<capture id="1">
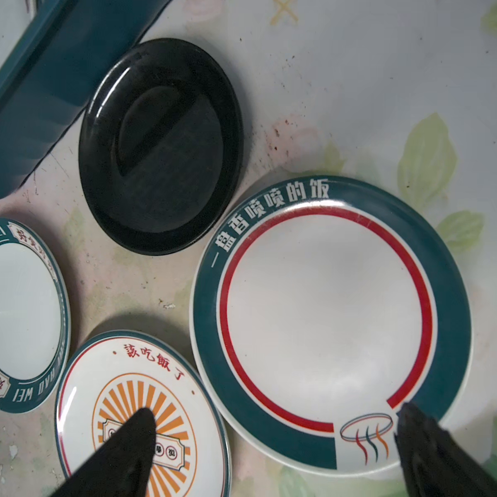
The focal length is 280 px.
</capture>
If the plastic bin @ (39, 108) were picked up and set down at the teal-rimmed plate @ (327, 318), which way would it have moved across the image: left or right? right
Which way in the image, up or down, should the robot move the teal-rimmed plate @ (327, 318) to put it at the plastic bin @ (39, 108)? up
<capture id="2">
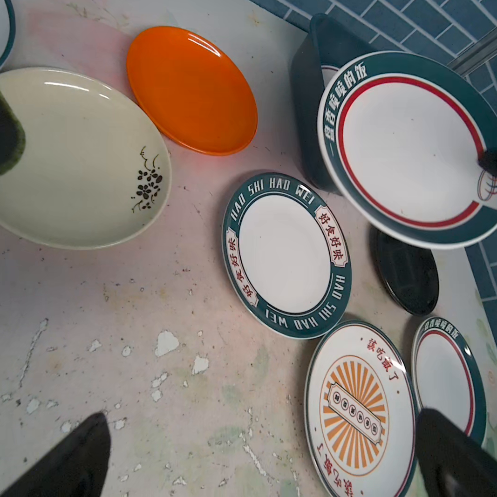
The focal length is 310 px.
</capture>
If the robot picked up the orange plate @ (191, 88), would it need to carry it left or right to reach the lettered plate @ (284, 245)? right
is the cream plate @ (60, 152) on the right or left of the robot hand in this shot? left
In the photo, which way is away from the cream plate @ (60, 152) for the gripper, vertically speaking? down
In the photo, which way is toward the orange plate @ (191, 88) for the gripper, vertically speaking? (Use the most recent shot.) up
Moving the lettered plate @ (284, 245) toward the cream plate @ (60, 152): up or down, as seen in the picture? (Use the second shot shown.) up
